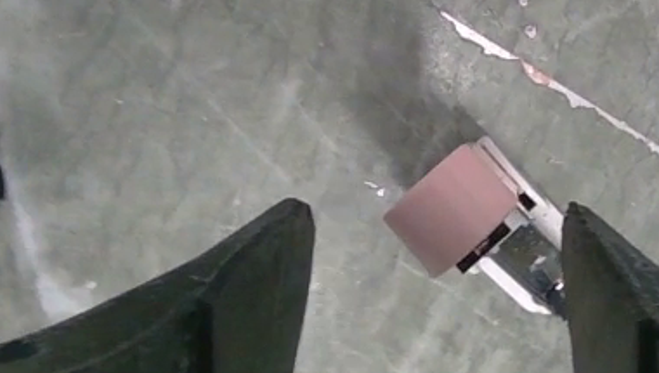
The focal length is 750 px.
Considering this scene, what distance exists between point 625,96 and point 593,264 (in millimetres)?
105

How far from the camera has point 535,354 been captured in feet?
0.786

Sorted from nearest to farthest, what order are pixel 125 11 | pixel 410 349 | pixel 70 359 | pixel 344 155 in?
pixel 70 359, pixel 125 11, pixel 344 155, pixel 410 349

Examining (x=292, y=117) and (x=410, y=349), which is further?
(x=410, y=349)

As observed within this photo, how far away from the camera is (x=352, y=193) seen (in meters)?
0.206

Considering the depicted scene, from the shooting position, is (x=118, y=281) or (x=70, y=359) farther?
(x=118, y=281)

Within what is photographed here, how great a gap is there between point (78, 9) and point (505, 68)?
0.104m

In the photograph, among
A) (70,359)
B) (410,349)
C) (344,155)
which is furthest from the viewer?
(410,349)

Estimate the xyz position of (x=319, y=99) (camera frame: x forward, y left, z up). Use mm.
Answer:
(193, 2, 22)

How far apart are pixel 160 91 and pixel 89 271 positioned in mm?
52

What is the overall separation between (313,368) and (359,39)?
10.0 centimetres

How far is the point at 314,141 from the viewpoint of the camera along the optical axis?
0.648 feet

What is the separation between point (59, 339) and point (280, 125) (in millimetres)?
112

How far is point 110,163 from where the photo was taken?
19.4cm

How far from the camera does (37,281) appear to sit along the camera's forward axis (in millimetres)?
205

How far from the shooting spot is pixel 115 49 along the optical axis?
0.596 feet

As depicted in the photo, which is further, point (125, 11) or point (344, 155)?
point (344, 155)

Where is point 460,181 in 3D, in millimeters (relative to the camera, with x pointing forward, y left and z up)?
(135, -24, 1)

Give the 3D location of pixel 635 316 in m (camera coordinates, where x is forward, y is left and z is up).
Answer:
(0.086, -0.037, -0.016)

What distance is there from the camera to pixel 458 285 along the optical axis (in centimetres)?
22.4

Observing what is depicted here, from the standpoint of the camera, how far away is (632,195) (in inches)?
8.57

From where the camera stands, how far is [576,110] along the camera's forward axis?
0.203 metres

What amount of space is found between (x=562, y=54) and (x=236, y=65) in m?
0.086
